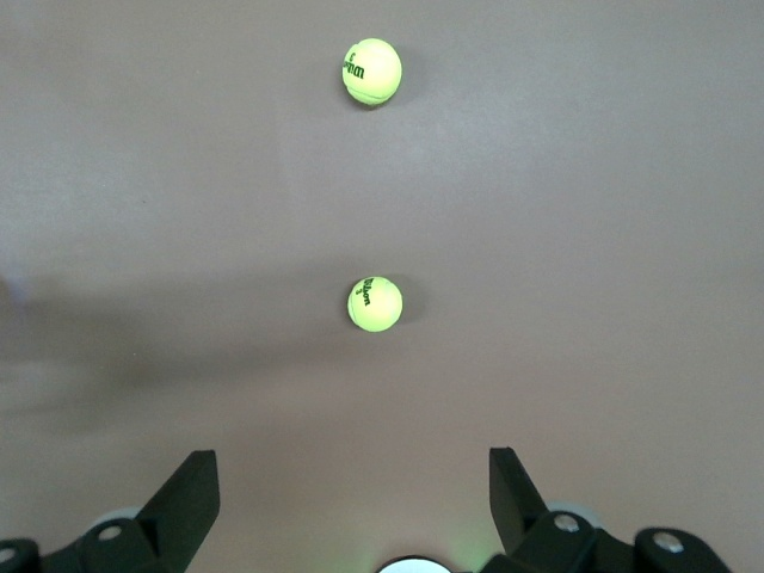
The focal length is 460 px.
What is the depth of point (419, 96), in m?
0.566
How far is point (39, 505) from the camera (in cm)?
68.5
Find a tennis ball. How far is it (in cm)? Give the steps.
Location: (373, 71)
Edges: (358, 43), (386, 99)
Span in the image = √((386 - 358)² + (99 - 43)²) = 63 px
Actual span ≈ 6.6 cm
Depth = focal length · actual span / span in the image = 460 · 6.6 / 63 = 48.2 cm
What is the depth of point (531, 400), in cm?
65.1
